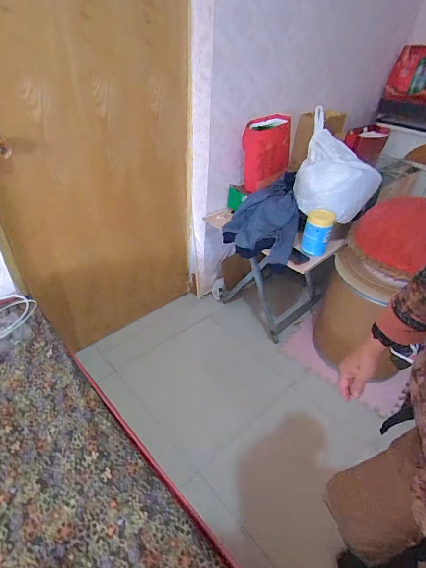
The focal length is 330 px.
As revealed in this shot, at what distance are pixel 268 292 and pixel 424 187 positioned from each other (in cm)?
107.2

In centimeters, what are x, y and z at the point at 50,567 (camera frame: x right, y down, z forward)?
(-30.1, 52.4, 61.2)

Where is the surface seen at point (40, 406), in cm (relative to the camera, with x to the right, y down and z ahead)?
(-44.6, 31.8, 85.7)

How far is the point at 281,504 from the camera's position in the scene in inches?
47.50

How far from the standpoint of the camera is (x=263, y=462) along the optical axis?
1347 mm

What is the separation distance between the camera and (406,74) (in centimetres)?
225.0

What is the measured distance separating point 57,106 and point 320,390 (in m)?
1.59

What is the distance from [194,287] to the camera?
6.498 feet

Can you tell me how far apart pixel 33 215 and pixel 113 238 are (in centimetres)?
37.4

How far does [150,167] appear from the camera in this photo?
1506 millimetres

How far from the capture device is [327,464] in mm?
1338

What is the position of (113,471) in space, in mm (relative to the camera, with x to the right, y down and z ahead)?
(-222, 418, 738)

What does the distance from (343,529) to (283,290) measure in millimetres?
1283

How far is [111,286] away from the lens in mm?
1735

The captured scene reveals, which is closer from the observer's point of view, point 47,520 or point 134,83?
point 47,520

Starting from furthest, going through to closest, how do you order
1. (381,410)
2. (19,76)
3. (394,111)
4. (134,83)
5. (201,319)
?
1. (394,111)
2. (201,319)
3. (381,410)
4. (134,83)
5. (19,76)

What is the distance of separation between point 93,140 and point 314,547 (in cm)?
164.2

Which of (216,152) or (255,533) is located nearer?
(255,533)

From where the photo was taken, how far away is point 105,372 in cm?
153.4

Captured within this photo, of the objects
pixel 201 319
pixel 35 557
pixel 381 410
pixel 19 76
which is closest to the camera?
pixel 35 557

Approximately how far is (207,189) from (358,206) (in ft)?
2.30

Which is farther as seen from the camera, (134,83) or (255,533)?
(134,83)

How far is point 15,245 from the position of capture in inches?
52.59
